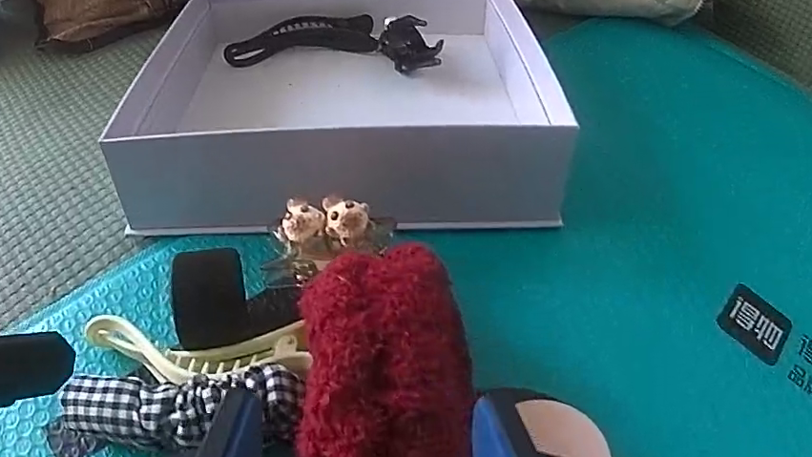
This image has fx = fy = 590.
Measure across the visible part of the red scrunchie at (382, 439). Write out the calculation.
True size: about 5.2 cm
Opposite edges: (307, 382), (473, 386)
Size in the image = sqrt((473 - 307)^2 + (386 - 382)^2) = 166 px
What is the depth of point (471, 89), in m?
0.379
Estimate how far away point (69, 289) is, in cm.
27.2
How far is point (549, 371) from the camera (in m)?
0.234
